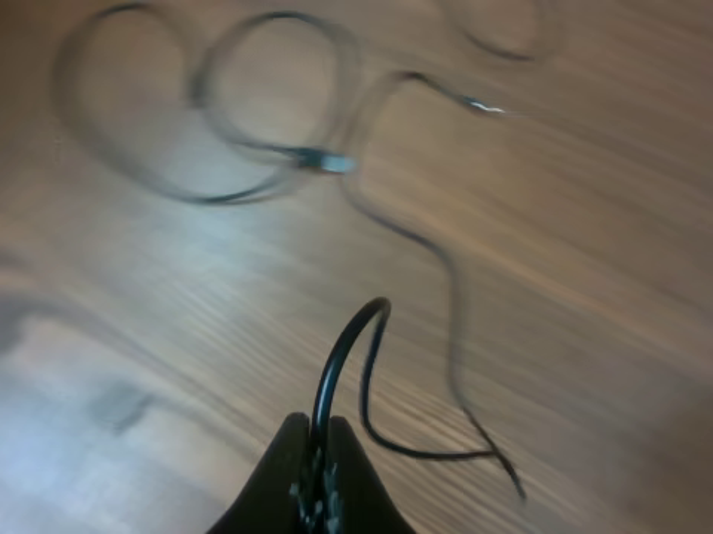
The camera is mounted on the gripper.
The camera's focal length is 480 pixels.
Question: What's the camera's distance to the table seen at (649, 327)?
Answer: ~41.4 centimeters

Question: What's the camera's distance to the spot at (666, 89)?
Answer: ~45.0 centimeters

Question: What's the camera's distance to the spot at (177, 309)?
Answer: ~39.5 centimeters

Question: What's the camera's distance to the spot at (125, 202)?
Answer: ~40.7 centimeters

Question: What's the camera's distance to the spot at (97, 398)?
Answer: ~38.0 centimeters

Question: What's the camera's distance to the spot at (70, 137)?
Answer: ~41.4 centimeters

